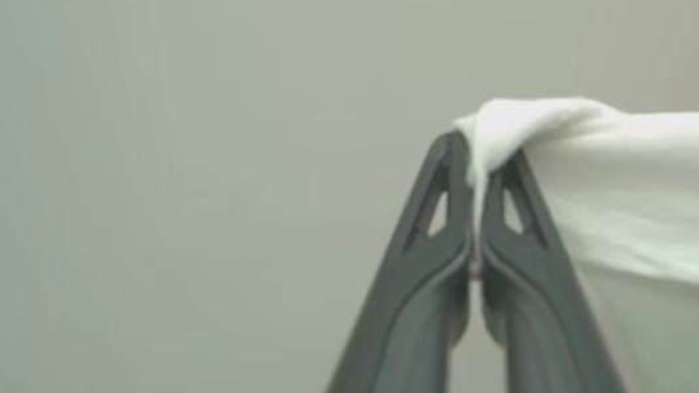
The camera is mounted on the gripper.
Question: Tell me the distance from the camera to the spot at [127, 244]. Roughly is fine.
Answer: 40 cm

Question: Tell me the distance from the camera to the spot at [28, 126]. Roughly is fine.
Answer: 32 cm

Question: Tell me the distance from the camera to the spot at [667, 207]. Roughly is fine.
Answer: 10 cm

Question: Tell me the distance from the camera to the spot at [497, 50]. Roughly is fine.
Answer: 29 cm

Question: Tell me the distance from the camera to the spot at [372, 177]. Roughly is fine.
Answer: 35 cm

Question: Tell me the distance from the camera to the spot at [8, 33]. Roughly is fine.
Answer: 28 cm

Question: distance camera the spot at [617, 94]
Roughly is fine.
Answer: 29 cm

